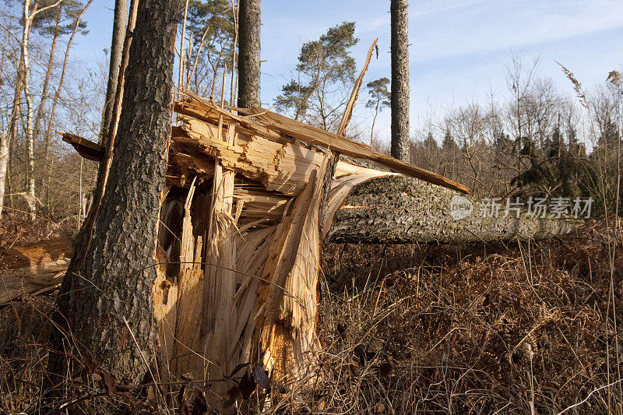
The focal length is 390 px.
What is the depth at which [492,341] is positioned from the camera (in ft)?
9.25

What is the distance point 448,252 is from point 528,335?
2.19 meters

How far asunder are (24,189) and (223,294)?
982cm

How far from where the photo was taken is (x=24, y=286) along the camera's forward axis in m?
2.81

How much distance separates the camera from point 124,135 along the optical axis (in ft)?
7.03

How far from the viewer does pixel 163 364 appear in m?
2.13

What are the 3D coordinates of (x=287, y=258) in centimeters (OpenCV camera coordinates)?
(-15, 33, 255)

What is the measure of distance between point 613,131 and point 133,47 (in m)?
3.23

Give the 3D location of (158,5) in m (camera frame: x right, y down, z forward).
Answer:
(-0.84, -1.10, 2.15)

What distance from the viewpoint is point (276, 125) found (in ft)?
9.93

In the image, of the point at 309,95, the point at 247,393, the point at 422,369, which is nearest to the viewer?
the point at 247,393

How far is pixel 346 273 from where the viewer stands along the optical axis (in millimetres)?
4527

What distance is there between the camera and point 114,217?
2.09 meters

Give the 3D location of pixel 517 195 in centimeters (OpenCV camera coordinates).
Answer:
(422, -24, 804)

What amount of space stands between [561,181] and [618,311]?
474 centimetres

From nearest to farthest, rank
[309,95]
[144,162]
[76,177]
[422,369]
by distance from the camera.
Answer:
1. [144,162]
2. [422,369]
3. [76,177]
4. [309,95]

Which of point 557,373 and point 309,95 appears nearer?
point 557,373

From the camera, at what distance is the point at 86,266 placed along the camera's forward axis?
2066 millimetres

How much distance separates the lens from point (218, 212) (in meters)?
2.71

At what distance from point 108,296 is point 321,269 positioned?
1299 mm

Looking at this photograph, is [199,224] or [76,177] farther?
[76,177]

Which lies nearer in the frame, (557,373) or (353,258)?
(557,373)

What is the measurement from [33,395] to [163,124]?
1.57m
